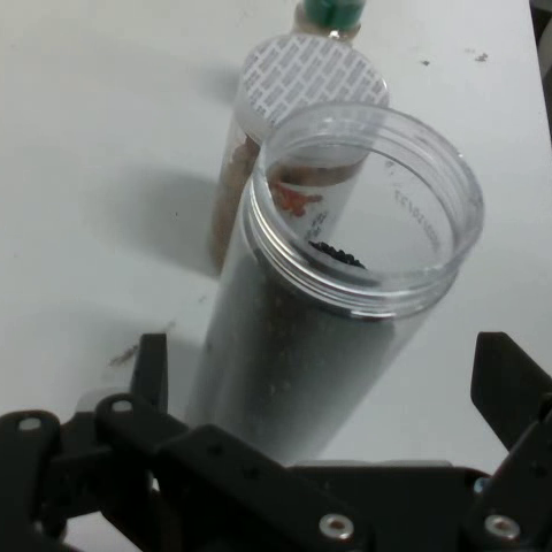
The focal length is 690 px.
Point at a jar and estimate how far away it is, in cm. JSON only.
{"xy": [317, 309], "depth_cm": 18.2}
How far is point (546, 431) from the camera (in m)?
0.119
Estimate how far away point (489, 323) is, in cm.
38.1
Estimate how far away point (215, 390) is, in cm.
26.4
